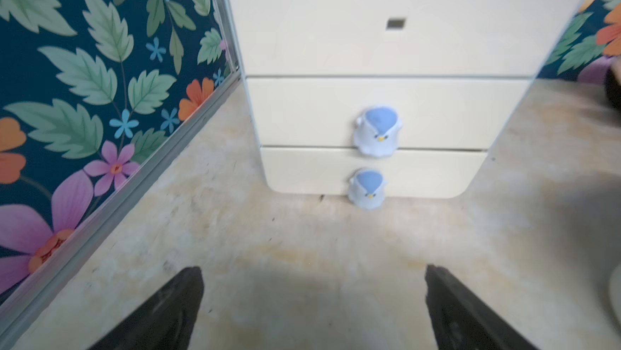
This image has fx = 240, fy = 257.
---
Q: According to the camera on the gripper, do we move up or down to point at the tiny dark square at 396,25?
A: Up.
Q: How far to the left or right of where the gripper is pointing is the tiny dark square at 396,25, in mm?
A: Right: 40 mm.
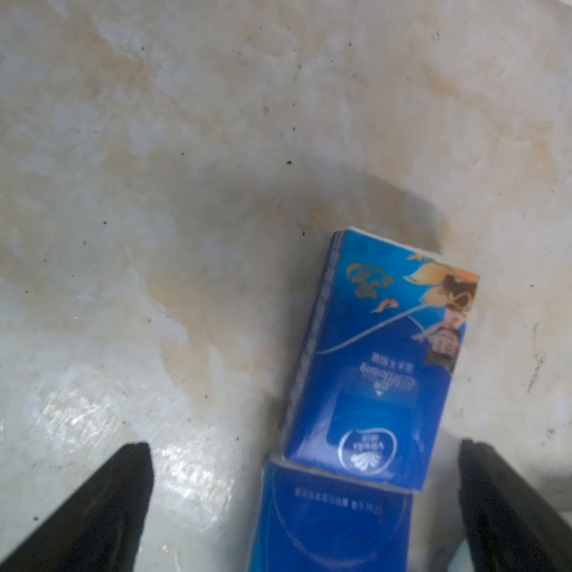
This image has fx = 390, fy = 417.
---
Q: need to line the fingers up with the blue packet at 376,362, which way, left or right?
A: Right.
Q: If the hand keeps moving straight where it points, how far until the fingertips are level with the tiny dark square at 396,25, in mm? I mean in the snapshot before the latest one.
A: 72 mm.
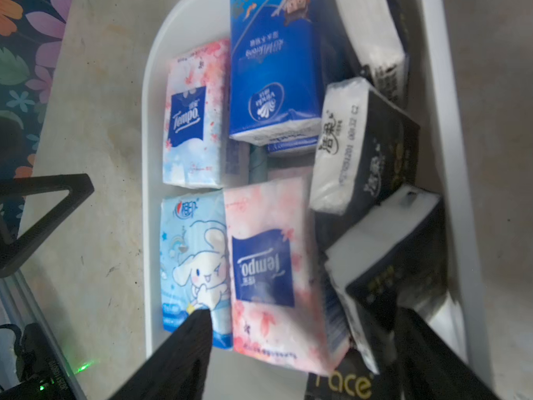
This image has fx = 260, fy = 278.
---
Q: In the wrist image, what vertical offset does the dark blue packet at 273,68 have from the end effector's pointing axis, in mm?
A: Up: 76 mm.
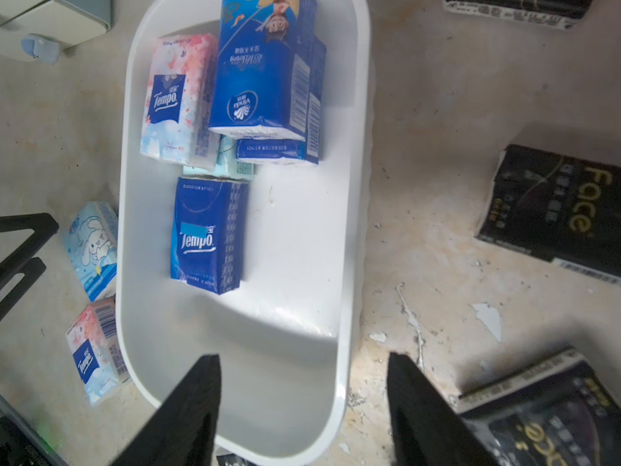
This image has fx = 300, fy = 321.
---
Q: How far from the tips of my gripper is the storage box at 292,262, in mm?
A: 121 mm.
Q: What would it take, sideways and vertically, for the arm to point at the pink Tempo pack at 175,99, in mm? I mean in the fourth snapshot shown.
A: Left: 70 mm, then up: 58 mm.
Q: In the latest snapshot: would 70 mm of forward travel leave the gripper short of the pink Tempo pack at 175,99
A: Yes.
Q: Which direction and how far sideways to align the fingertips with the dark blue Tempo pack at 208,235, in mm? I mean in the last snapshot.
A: Left: 58 mm.
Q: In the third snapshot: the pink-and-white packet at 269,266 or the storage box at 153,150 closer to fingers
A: The pink-and-white packet.
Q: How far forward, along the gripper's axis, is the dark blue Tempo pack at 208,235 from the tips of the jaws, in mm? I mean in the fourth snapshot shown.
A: 115 mm.
